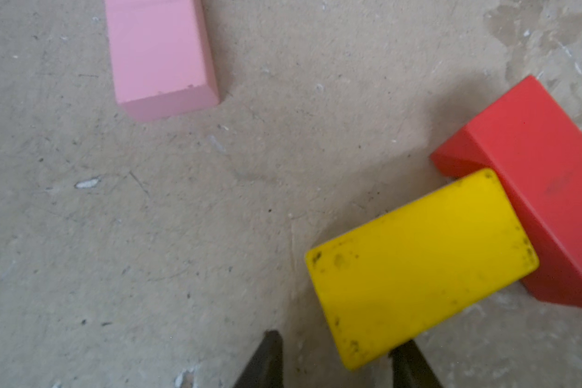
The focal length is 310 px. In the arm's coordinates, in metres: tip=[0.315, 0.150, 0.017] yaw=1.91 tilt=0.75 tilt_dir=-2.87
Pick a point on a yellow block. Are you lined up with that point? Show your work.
Yellow block: pixel (418, 265)
Spot straight below the gripper: (331, 350)
Offset right in the picture ≈ 0.022 m
Offset up in the picture ≈ 0.022 m
Picture right, in the arm's axes = (cos(yaw), sin(yaw)) = (cos(1.91), sin(1.91)) = (-0.333, 0.943)
Picture up, in the arm's axes = (-sin(yaw), cos(yaw)) = (-0.943, -0.333)
Move = offset right × picture right + offset up × picture up = 0.022 × (-0.333, 0.943) + 0.022 × (-0.943, -0.333) = (-0.028, 0.013) m
Target = tip + move = (0.315, 0.150) + (-0.028, 0.013) = (0.287, 0.163) m
Distance to move = √((-0.028)² + 0.013²) = 0.031 m
Lined up (within 0.02 m)? 0.031 ≥ 0.02, so no
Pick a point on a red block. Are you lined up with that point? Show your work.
Red block: pixel (566, 193)
Spot straight below the gripper: (331, 350)
Offset right in the picture ≈ 0.064 m
Offset up in the picture ≈ 0.041 m
Picture right, in the arm's axes = (cos(yaw), sin(yaw)) = (cos(1.91), sin(1.91)) = (-0.333, 0.943)
Picture up, in the arm's axes = (-sin(yaw), cos(yaw)) = (-0.943, -0.333)
Move = offset right × picture right + offset up × picture up = 0.064 × (-0.333, 0.943) + 0.041 × (-0.943, -0.333) = (-0.060, 0.047) m
Target = tip + move = (0.315, 0.150) + (-0.060, 0.047) = (0.255, 0.197) m
Distance to move = √((-0.060)² + 0.047²) = 0.076 m
Lined up (within 0.02 m)? 0.076 ≥ 0.02, so no
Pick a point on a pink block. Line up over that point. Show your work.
Pink block: pixel (158, 24)
Spot straight below the gripper: (331, 350)
Offset right in the picture ≈ -0.059 m
Offset up in the picture ≈ 0.097 m
Picture right, in the arm's axes = (cos(yaw), sin(yaw)) = (cos(1.91), sin(1.91)) = (-0.333, 0.943)
Picture up, in the arm's axes = (-sin(yaw), cos(yaw)) = (-0.943, -0.333)
Move = offset right × picture right + offset up × picture up = -0.059 × (-0.333, 0.943) + 0.097 × (-0.943, -0.333) = (-0.072, -0.088) m
Target = tip + move = (0.315, 0.150) + (-0.072, -0.088) = (0.243, 0.062) m
Distance to move = √((-0.072)² + (-0.088)²) = 0.114 m
Lined up before moving (within 0.02 m)? 0.114 ≥ 0.02, so no
